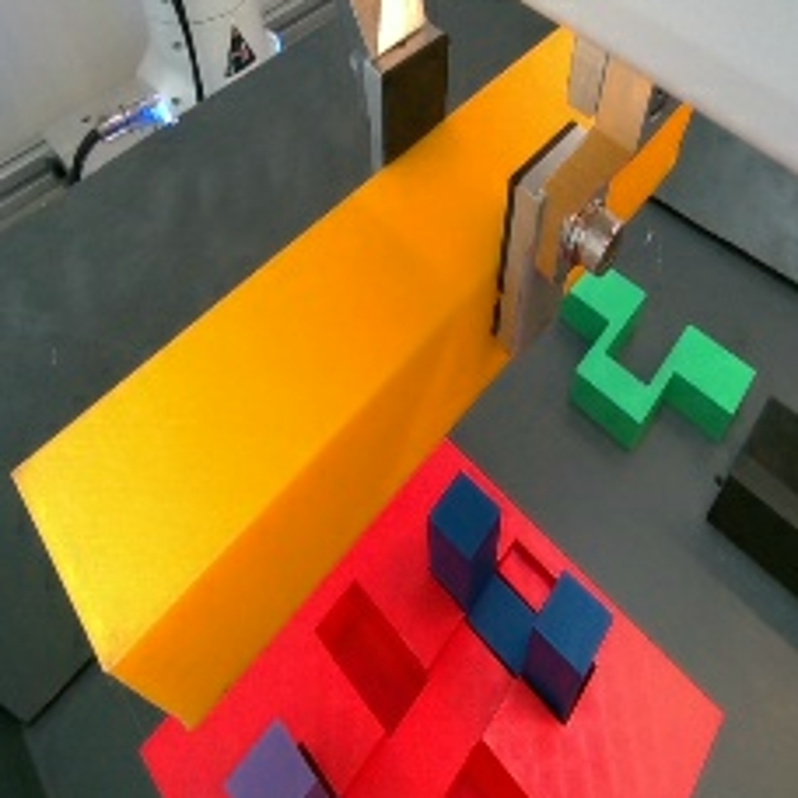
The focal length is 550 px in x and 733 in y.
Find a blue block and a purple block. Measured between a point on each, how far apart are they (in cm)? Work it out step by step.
Blue block: pixel (572, 628), depth ≈ 27.1 cm
Purple block: pixel (274, 775), depth ≈ 24.3 cm
Difference in the image plane ≈ 14.6 cm
Depth difference = 27.1 − 24.3 = 2.8 cm
Total distance = √(difference in the image plane² + depth difference²) = √(14.6² + 2.8²) = 14.9 cm
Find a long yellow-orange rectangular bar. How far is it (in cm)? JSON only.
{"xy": [190, 512], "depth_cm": 10.7}
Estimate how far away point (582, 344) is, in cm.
50.6
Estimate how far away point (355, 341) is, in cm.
12.7
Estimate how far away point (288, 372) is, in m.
0.122
